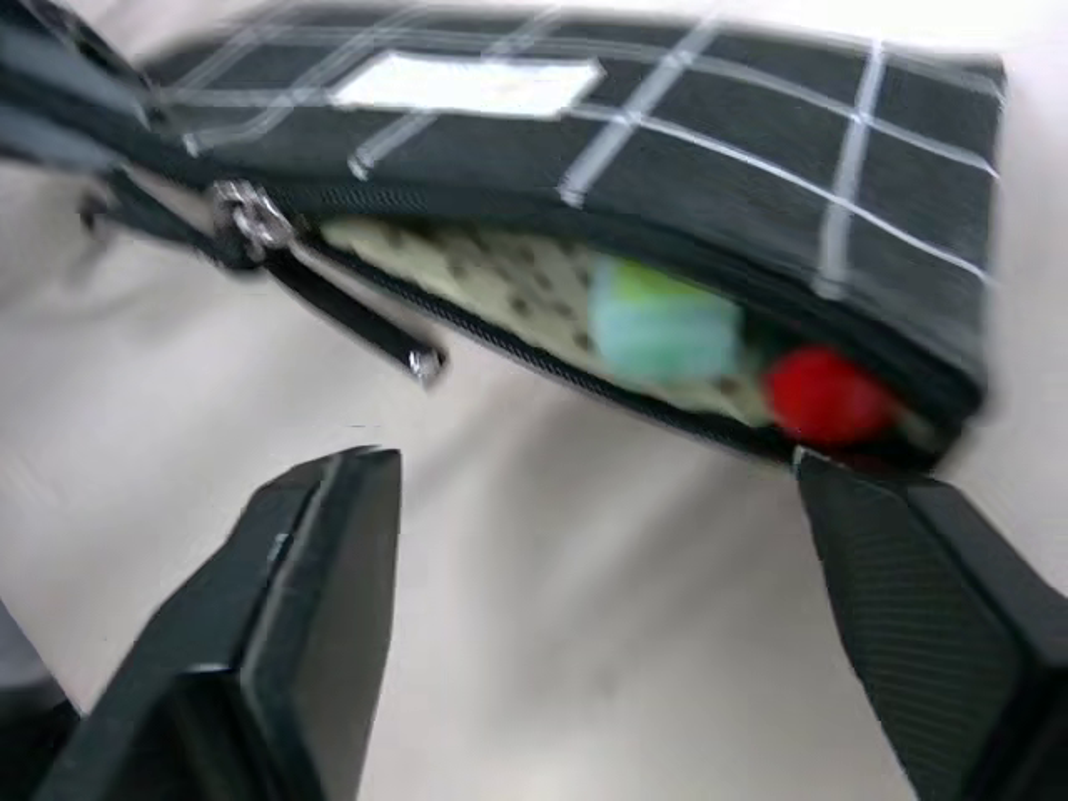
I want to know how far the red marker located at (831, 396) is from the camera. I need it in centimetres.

About 9.1 centimetres.

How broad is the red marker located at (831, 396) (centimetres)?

About 1.3 centimetres.

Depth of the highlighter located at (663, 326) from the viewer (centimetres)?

About 10.5 centimetres.

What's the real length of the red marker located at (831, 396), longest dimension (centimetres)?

About 1.8 centimetres.

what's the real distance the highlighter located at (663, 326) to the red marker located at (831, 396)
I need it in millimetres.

About 27 millimetres.

